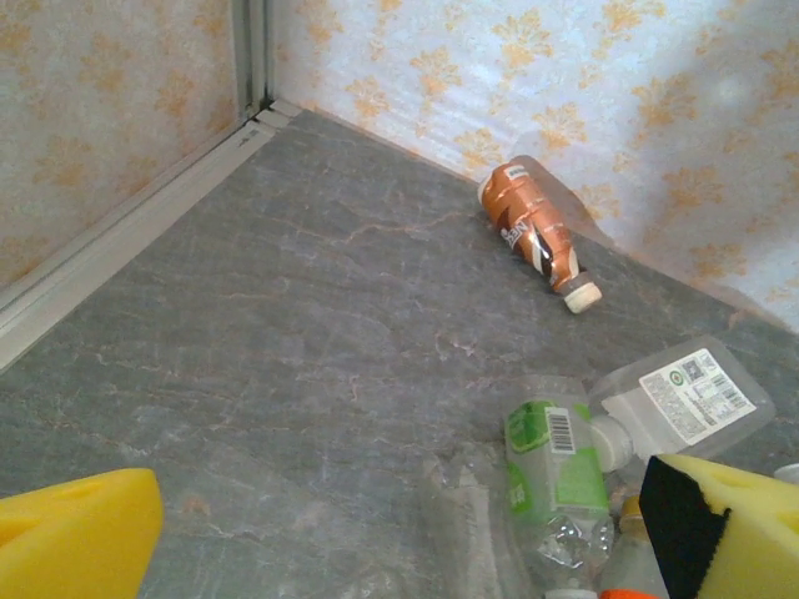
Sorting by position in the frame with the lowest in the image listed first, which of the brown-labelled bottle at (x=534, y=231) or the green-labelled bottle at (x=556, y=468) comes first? the green-labelled bottle
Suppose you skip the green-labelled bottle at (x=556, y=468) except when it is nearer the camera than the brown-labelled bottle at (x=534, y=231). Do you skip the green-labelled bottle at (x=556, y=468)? no
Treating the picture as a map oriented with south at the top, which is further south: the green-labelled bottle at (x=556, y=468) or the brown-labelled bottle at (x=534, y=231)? the brown-labelled bottle
